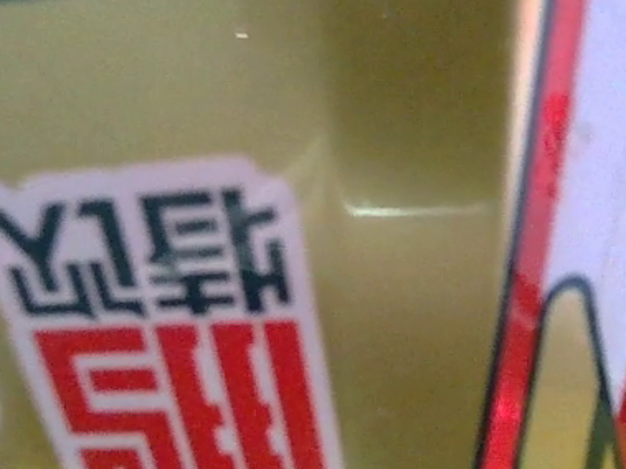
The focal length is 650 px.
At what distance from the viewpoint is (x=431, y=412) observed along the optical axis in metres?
0.05

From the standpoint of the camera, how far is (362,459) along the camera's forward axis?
5.1 centimetres

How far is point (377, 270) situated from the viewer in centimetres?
4.7

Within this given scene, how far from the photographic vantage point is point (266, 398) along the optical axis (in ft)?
0.16

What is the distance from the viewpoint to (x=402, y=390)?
0.161 ft
